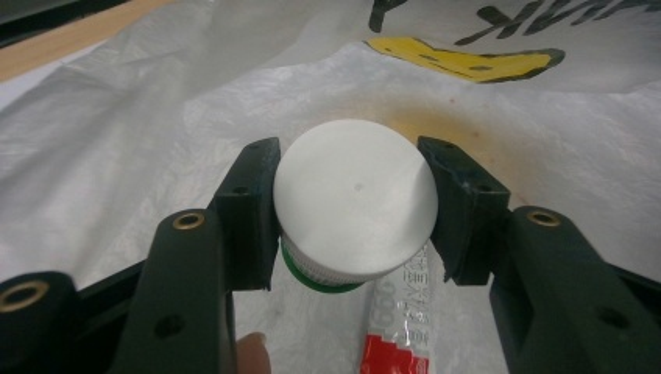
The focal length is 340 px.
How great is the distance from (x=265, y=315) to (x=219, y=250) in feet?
0.340

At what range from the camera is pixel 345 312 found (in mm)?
160

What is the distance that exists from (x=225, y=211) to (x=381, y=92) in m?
0.214

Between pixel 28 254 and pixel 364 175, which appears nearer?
pixel 364 175

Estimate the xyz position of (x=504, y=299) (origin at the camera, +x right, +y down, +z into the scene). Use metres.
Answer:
(0.039, 0.025, 0.074)

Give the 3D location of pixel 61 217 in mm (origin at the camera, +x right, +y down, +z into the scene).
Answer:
(-151, 17, 189)

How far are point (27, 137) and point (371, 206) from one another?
0.845ft

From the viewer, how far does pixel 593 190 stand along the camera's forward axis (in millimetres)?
212

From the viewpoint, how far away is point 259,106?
0.245m

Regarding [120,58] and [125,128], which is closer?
[125,128]

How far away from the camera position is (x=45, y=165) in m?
0.212

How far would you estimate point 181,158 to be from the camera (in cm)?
21.1

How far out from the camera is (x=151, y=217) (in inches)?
7.33

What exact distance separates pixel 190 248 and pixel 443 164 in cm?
6.7

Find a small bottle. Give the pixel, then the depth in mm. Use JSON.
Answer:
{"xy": [354, 203], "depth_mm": 92}

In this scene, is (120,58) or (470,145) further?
(120,58)

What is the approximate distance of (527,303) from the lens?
6.7cm

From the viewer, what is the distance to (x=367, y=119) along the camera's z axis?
245 mm
